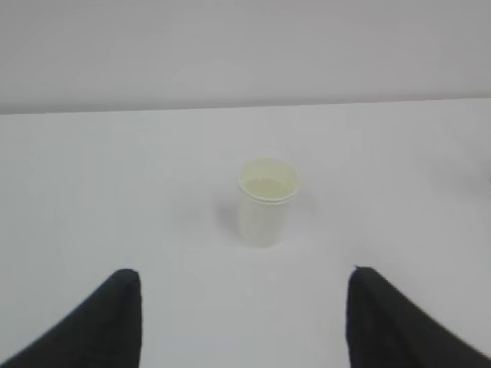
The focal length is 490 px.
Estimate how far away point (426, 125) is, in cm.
79.5
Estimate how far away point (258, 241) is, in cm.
54.4
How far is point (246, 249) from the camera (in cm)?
54.5
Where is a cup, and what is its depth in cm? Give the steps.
Location: (267, 182)
Endpoints: (268, 158), (268, 245)
Span in the image = 245 − 158 = 87 px
Physical span ≈ 9.8 cm
Depth = focal length × physical span / span in the image = 490 × 9.8 / 87 = 55.2 cm
